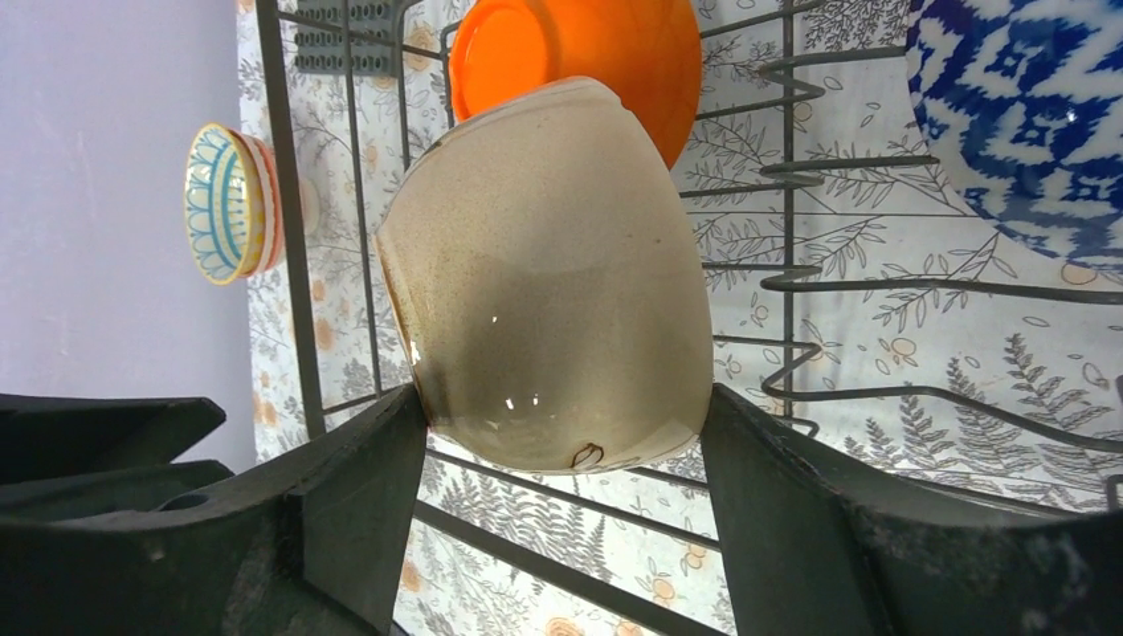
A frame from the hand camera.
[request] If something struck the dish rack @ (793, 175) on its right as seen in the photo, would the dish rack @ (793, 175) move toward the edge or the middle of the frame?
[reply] the middle
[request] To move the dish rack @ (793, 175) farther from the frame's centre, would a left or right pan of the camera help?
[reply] left
